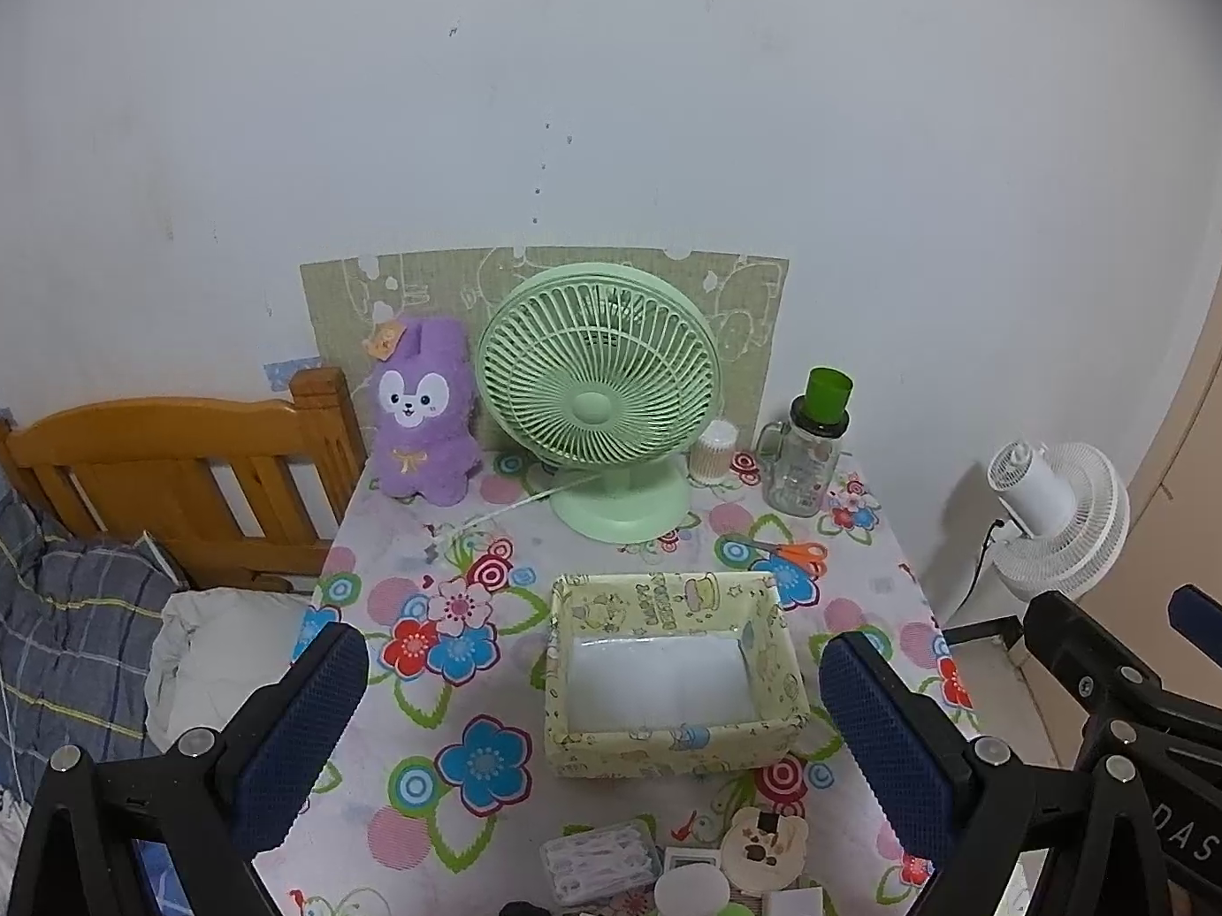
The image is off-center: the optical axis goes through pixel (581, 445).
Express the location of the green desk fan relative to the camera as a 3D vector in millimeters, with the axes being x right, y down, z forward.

4, -87, 425

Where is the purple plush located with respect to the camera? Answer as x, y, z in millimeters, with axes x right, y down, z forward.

-192, -99, 601

